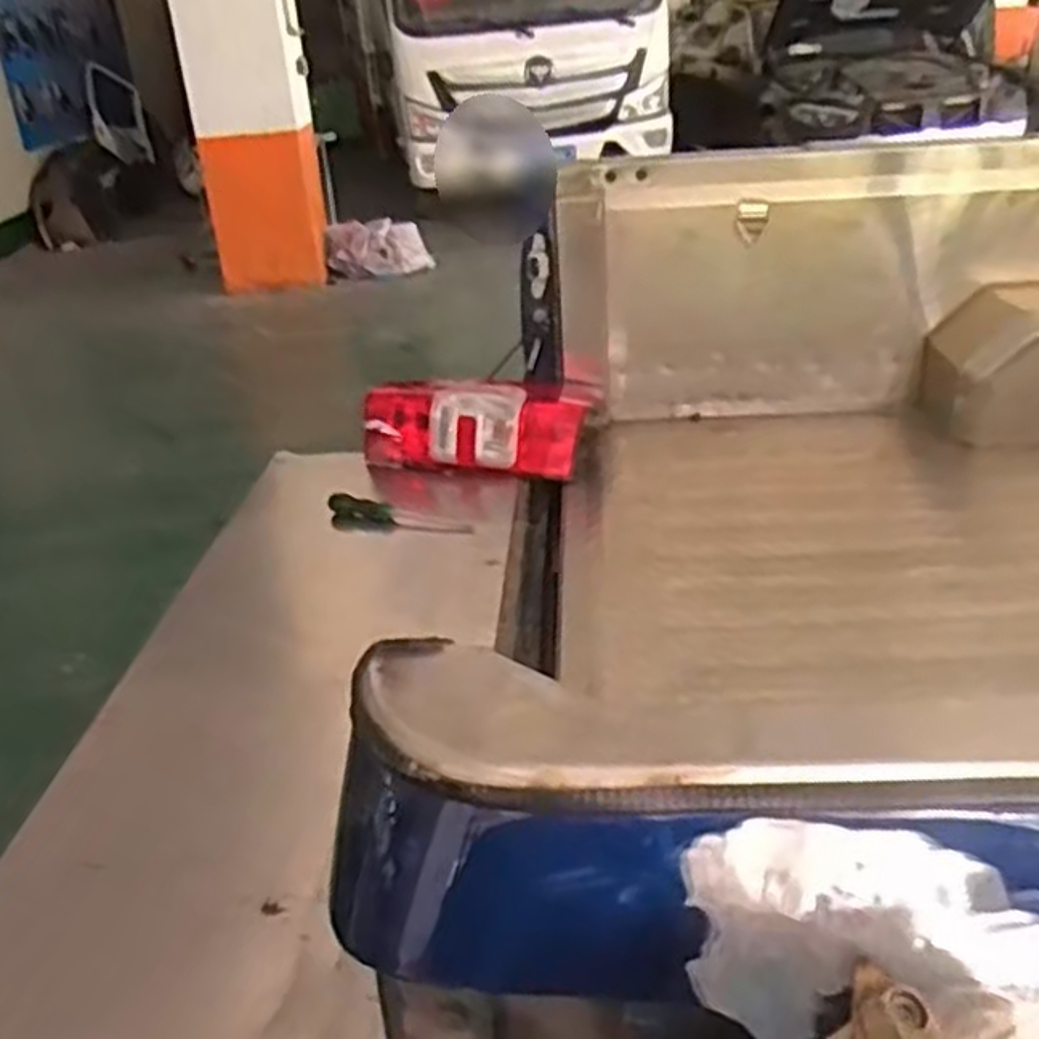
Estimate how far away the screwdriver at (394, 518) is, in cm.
168.5
